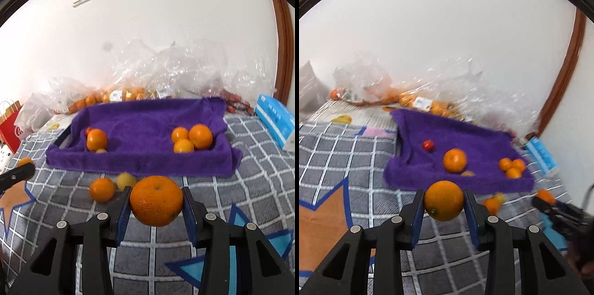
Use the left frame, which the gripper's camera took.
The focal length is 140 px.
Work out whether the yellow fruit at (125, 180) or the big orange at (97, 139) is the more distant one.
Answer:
The big orange
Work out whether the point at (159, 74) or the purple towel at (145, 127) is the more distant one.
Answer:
The point at (159, 74)
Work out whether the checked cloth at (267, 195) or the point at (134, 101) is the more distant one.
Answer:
The point at (134, 101)
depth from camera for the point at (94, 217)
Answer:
About 7.4 centimetres
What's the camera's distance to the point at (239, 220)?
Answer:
About 12.3 centimetres
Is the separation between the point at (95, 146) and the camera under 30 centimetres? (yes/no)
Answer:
Yes
